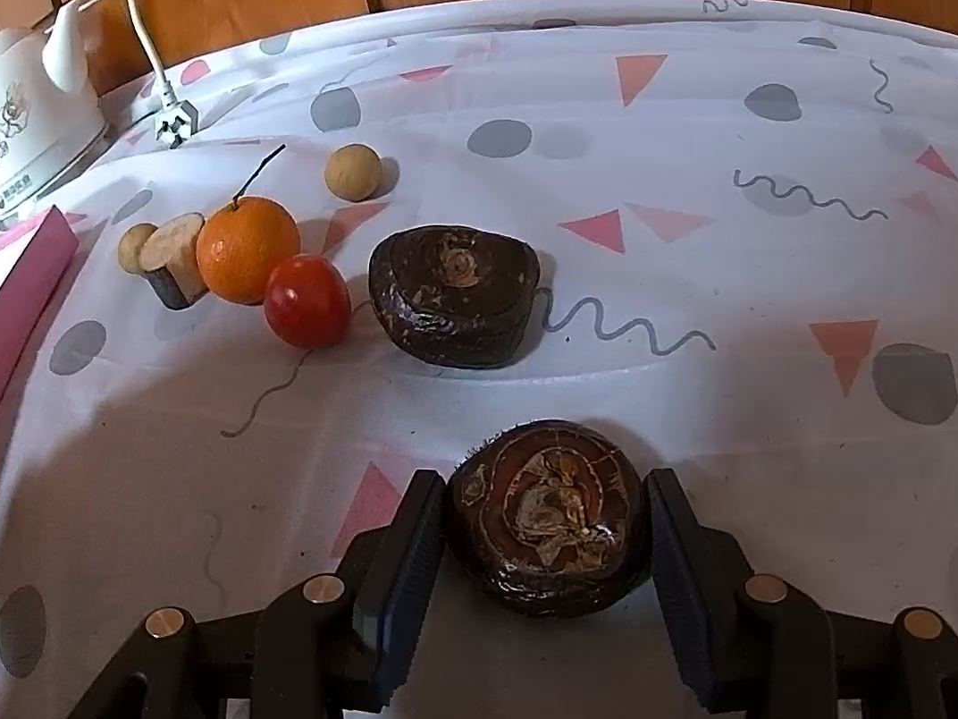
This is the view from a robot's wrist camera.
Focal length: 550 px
If this were one lens of a stereo pair, which would show the larger disparity between left and right images: the tomato near (308, 300) or the dark round fruit near (546, 510)? Answer: The dark round fruit.
Measuring horizontal pixel position from the image's left edge, is the dark round fruit near (546, 510) farther from that edge than the tomato near (308, 300)? Answer: Yes.
If the camera's view of one object were obstructed by the other after lining them up, which would be getting obstructed, the dark round fruit near (546, 510) or the tomato near (308, 300)? Answer: The tomato.
If the dark round fruit near (546, 510) were pulled directly toward the tomato near (308, 300), would it move to the right or left in the image? Answer: Left.
